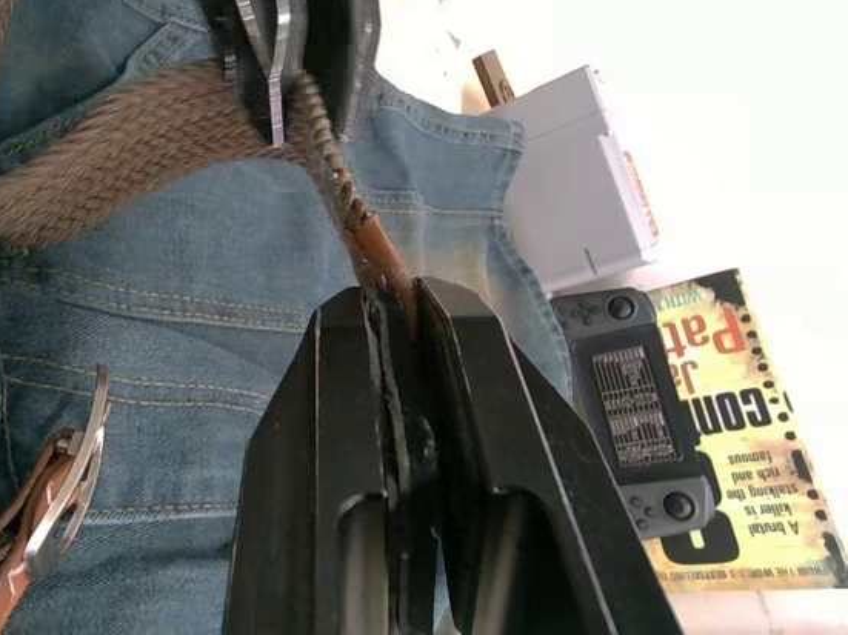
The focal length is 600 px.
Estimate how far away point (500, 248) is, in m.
0.53
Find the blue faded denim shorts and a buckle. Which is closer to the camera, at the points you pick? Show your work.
Blue faded denim shorts: at (193, 289), depth ≈ 23.5 cm
Buckle: at (45, 546), depth ≈ 14.0 cm
Depths: 14.0 < 23.5
Closer to the camera: buckle
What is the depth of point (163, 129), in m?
0.15
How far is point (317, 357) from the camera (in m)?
0.07
